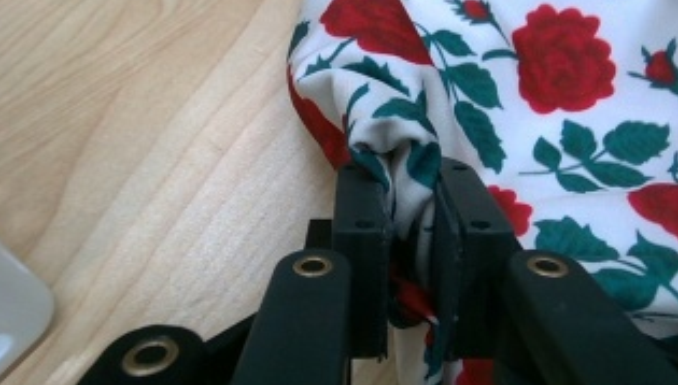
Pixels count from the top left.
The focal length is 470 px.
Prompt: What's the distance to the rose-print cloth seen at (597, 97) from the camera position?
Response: It's about 5.0 in away.

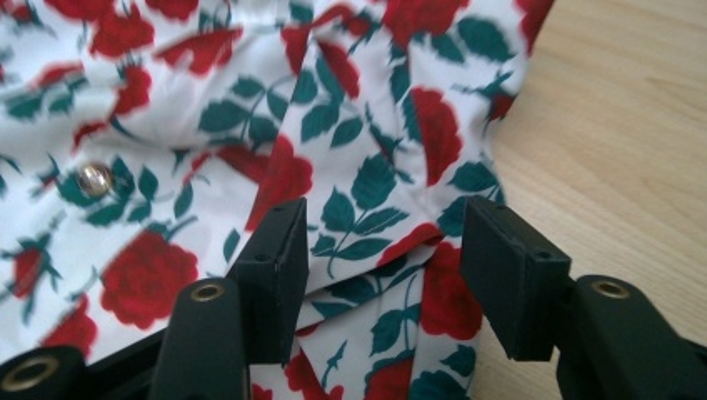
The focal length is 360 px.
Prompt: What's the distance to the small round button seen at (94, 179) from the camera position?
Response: It's about 5.7 in away.

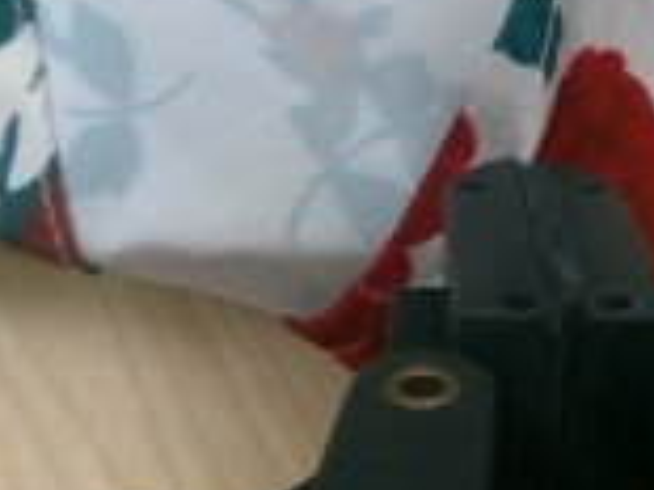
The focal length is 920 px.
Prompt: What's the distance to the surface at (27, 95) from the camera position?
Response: It's about 4.8 in away.

